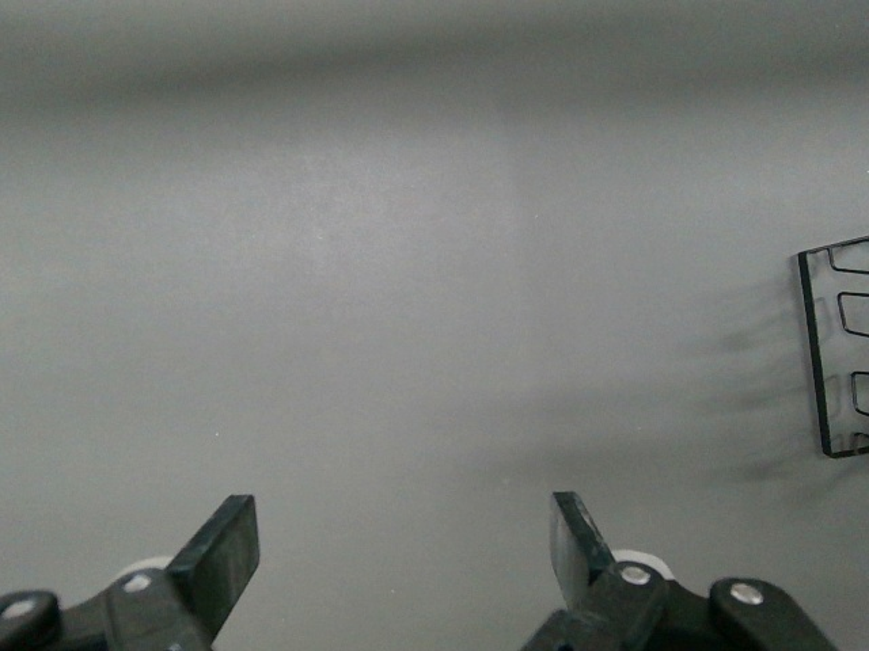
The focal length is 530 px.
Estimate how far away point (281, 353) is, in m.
0.579
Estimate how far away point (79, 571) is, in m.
0.608
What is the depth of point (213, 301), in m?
0.576
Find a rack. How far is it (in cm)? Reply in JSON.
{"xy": [835, 346], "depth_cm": 56.0}
